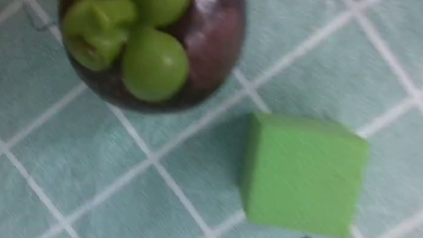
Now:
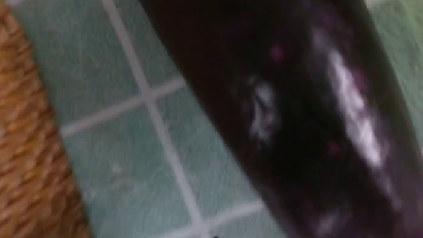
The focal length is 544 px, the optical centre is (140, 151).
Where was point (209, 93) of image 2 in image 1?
out of view
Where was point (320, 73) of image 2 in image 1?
out of view
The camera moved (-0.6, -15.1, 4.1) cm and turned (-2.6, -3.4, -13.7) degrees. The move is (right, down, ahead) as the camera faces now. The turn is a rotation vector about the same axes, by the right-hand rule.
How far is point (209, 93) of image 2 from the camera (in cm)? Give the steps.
Match in image 1: out of view, so can't triangulate
Estimated depth ~ 11.6 cm
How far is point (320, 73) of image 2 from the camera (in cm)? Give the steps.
Match in image 1: out of view, so can't triangulate
Estimated depth ~ 10.5 cm
